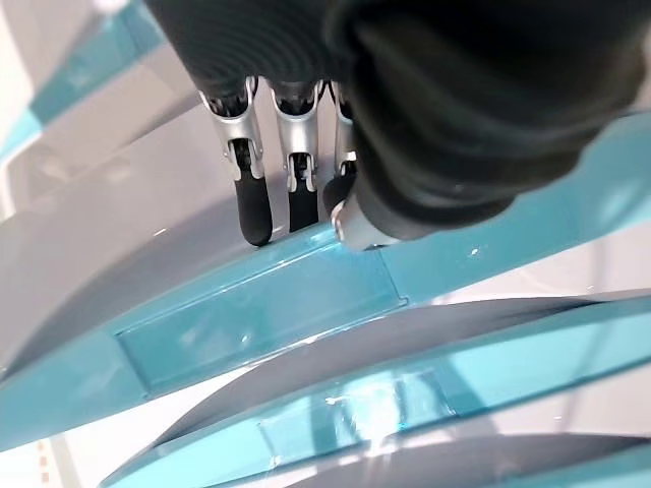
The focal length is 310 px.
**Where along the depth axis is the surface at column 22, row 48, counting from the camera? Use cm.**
About 22.0 cm

